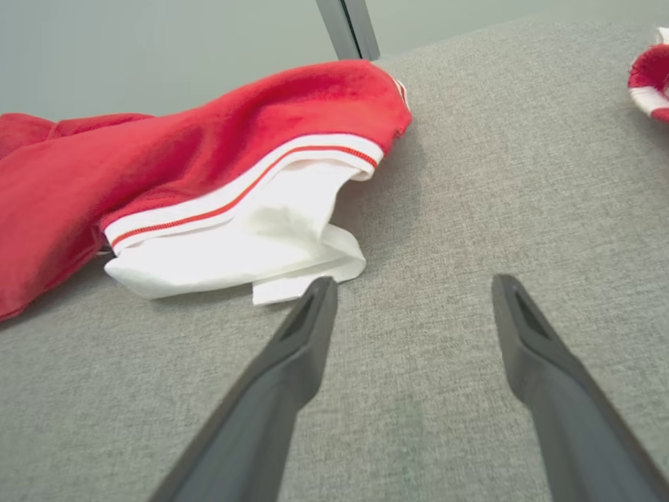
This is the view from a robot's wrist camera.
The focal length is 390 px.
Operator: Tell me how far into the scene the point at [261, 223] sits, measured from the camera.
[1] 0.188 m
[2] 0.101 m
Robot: 1
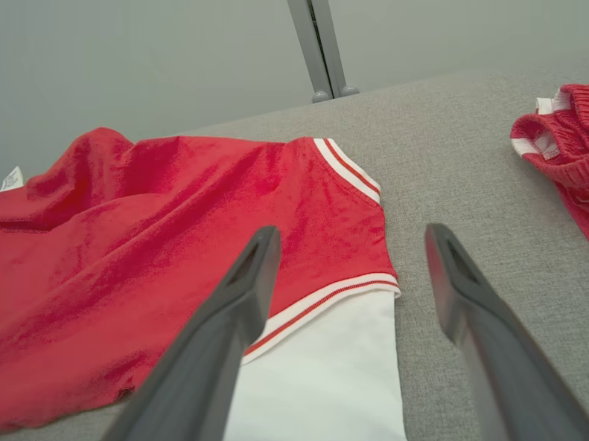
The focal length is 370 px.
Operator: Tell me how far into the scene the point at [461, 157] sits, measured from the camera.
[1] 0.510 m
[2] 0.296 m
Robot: 2
